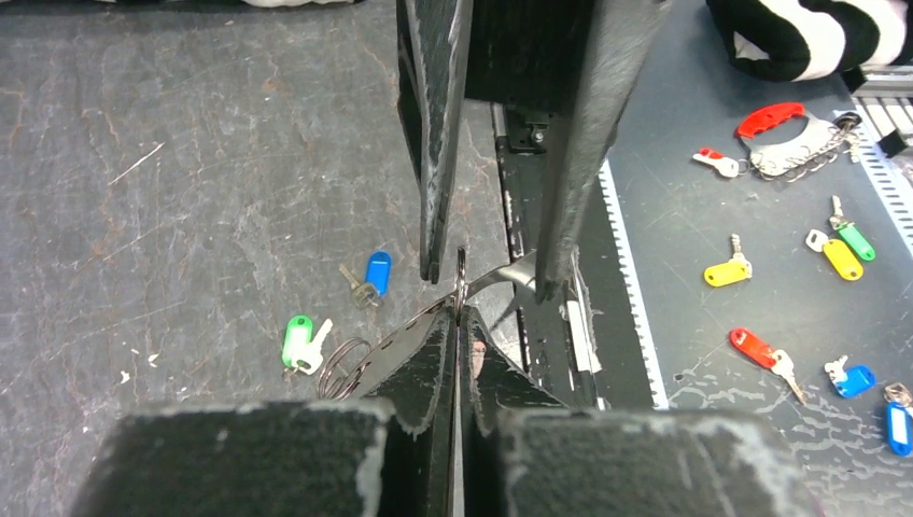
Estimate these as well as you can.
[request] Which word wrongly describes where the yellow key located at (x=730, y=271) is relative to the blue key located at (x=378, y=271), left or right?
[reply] left
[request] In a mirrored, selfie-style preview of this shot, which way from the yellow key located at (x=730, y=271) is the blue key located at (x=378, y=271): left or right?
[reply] right
